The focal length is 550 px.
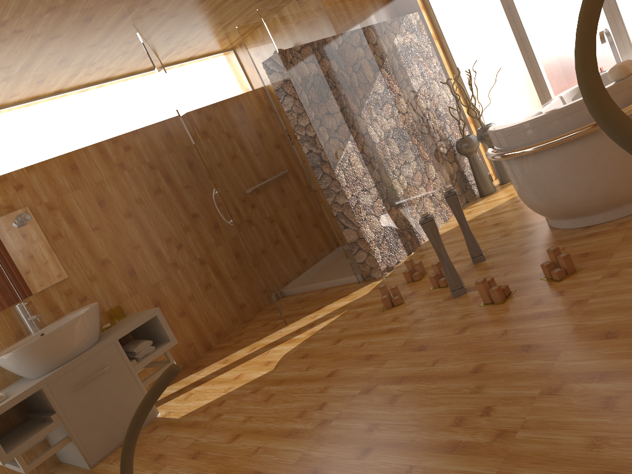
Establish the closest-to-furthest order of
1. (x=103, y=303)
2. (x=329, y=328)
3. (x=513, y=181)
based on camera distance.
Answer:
(x=513, y=181) → (x=329, y=328) → (x=103, y=303)

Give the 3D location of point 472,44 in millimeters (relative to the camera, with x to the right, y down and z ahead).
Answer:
(1416, -1746, 4955)

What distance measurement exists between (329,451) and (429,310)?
111 centimetres

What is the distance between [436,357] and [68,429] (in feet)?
6.68

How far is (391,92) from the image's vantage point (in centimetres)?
438

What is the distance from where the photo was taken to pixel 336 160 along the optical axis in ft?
12.4

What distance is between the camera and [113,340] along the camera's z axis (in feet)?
10.7

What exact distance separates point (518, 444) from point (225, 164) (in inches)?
141

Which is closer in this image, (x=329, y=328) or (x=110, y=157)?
(x=329, y=328)

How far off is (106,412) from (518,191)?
271 centimetres

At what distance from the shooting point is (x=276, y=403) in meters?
2.72

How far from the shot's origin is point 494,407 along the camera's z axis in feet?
6.14

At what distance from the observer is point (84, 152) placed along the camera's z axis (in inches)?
153

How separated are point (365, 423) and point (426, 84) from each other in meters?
3.40

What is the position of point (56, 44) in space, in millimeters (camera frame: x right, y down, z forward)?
(-1475, -1093, 3112)

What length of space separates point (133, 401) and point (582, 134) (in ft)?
9.41

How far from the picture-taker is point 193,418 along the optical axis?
305cm

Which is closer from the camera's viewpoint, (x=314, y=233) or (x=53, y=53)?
(x=53, y=53)

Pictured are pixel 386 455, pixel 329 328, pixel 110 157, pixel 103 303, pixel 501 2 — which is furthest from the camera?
pixel 501 2

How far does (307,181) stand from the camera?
532cm

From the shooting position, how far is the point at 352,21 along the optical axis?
13.9ft

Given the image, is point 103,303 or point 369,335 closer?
point 369,335

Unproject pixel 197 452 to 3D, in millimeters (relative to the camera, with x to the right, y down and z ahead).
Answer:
(-564, 1027, 2612)
